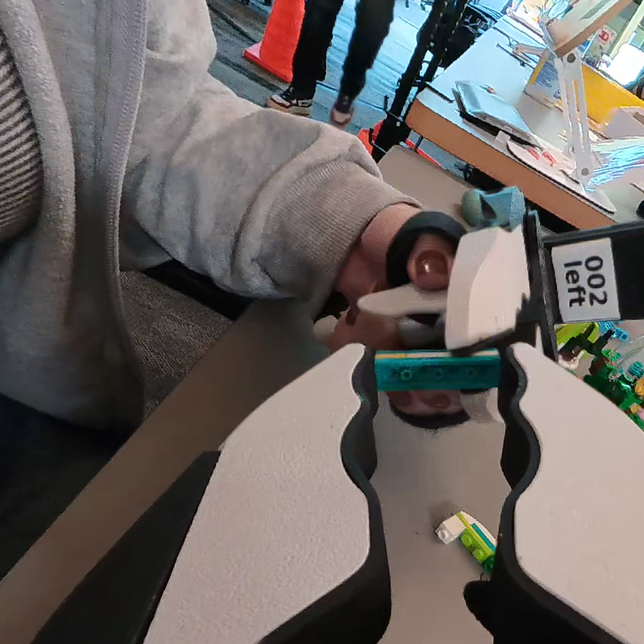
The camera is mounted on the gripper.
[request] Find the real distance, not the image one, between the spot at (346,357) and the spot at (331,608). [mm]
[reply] The distance from the spot at (346,357) to the spot at (331,608) is 62 mm.
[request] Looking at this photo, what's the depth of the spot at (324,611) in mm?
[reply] The spot at (324,611) is at a depth of 65 mm.
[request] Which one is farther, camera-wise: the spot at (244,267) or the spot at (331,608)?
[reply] Of the spot at (244,267) and the spot at (331,608), the one sitting further away is the spot at (244,267).
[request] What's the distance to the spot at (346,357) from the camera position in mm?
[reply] The camera sees the spot at (346,357) at a depth of 120 mm.
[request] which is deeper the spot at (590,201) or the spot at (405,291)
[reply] Between the spot at (590,201) and the spot at (405,291), the object deeper in the scene is the spot at (590,201).
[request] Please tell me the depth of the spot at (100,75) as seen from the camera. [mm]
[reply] Measured from the camera, the spot at (100,75) is 242 mm away.
